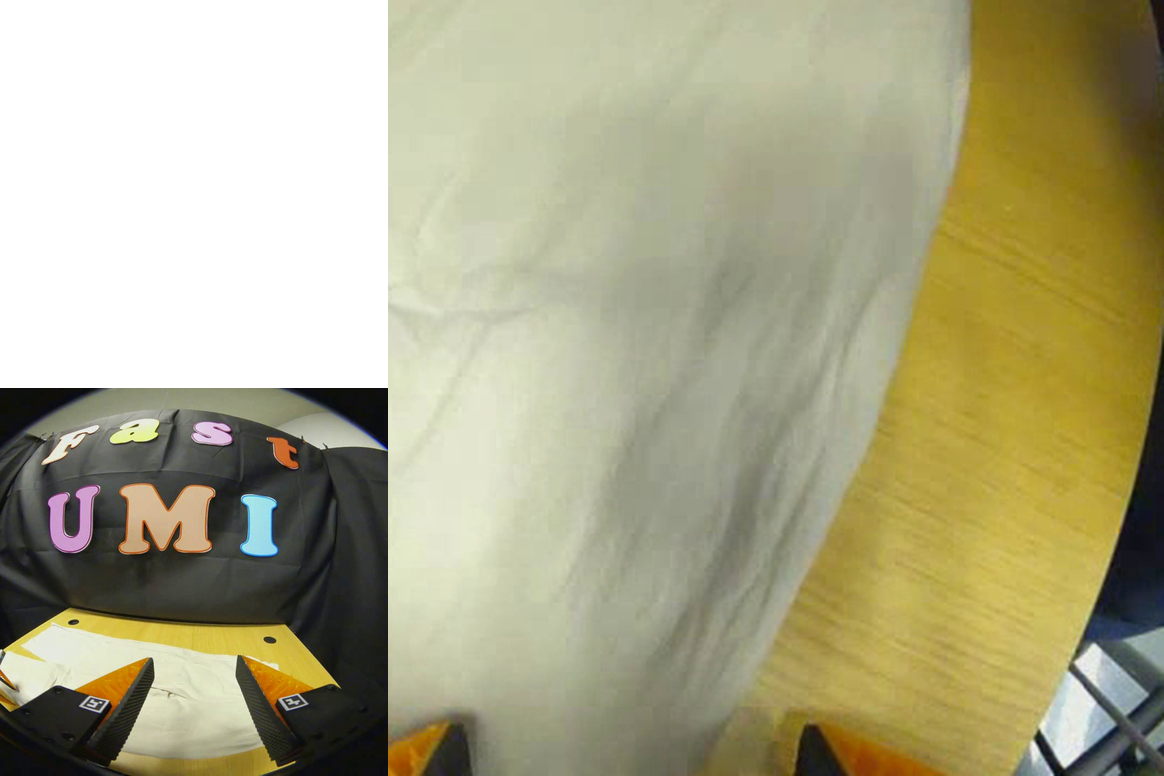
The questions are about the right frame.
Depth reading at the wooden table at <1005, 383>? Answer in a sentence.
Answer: The distance from the camera to the wooden table at <1005, 383> is 6.8 inches.
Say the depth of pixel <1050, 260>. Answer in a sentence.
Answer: From the lens, pixel <1050, 260> is about 7.4 inches away.
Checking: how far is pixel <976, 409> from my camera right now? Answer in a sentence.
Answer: The depth at pixel <976, 409> is 6.7 inches.
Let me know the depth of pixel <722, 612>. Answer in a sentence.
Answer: The depth of pixel <722, 612> is 5.8 inches.
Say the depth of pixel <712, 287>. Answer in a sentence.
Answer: The camera sees pixel <712, 287> at a depth of 6.7 inches.
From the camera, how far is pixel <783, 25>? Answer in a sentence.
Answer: In camera coordinates, pixel <783, 25> has a depth of 8.1 inches.
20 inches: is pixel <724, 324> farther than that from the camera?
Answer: No.
